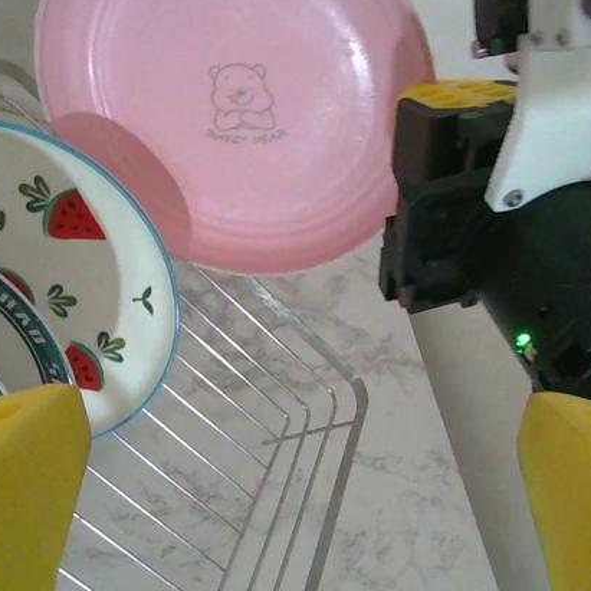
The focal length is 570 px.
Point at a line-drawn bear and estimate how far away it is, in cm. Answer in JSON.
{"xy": [242, 101], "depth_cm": 30.5}
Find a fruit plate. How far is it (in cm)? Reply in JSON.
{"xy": [3, 191], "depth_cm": 30.6}
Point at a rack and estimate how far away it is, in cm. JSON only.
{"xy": [217, 489], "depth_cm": 47.1}
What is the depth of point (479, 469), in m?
0.730
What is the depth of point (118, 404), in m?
0.346
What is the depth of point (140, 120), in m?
0.309
